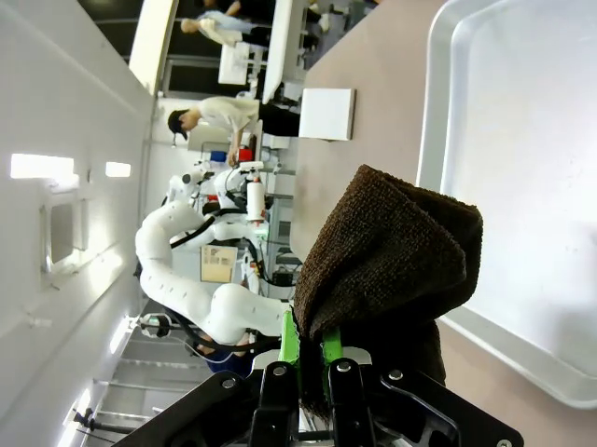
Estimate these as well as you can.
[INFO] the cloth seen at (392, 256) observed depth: 0.116 m
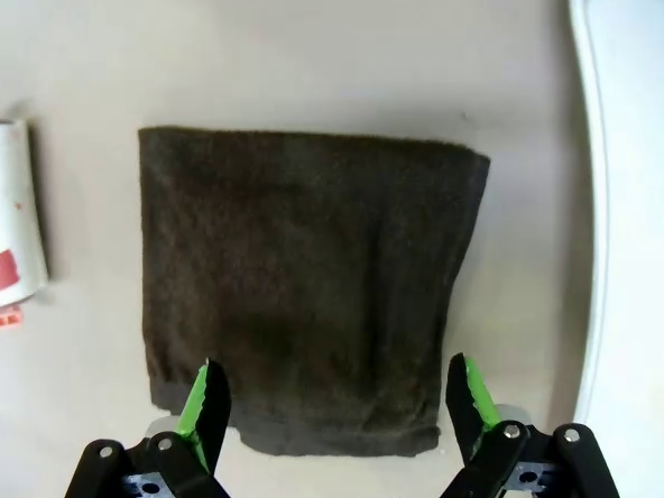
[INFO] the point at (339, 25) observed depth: 0.164 m
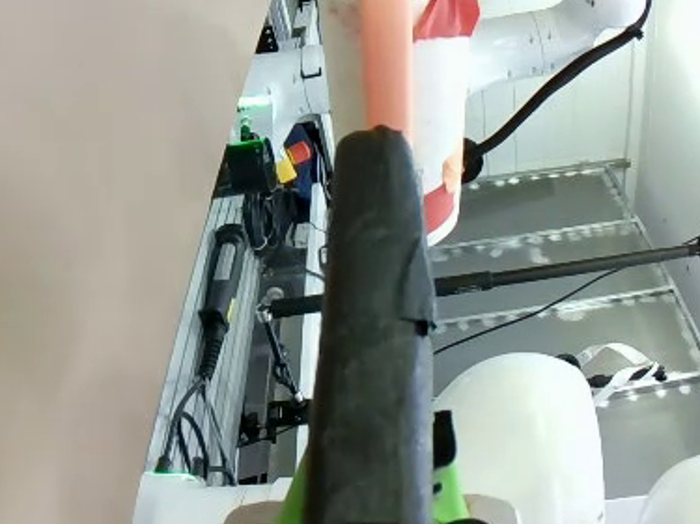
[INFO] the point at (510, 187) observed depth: 4.581 m
